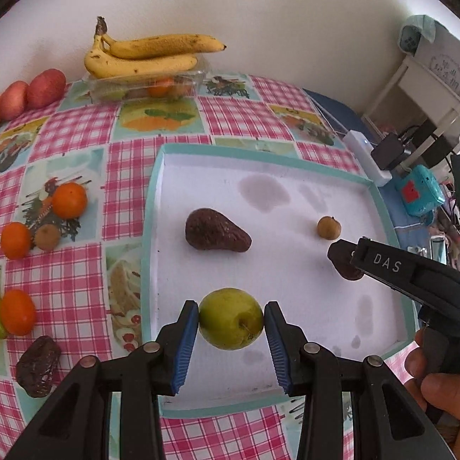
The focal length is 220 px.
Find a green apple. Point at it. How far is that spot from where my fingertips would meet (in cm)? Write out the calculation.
Where the fingertips would meet: pixel (228, 305), depth ≈ 13.1 cm
Green apple: pixel (230, 318), depth ≈ 10.2 cm
Forward = object depth - fingertip depth = 10.2 - 13.1 = -2.9 cm
Right of the fingertips ≈ 0.1 cm
Down from the fingertips ≈ -0.1 cm
Straight-line distance = √(forward² + right² + down²) = √((-2.9)² + 0.1² + (-0.1)²) = 2.9 cm
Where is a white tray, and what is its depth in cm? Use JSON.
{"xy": [151, 219], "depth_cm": 15.8}
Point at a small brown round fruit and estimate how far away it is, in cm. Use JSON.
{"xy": [328, 227], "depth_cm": 20.6}
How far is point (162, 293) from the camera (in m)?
0.163
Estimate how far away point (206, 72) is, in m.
0.227
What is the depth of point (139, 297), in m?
0.161
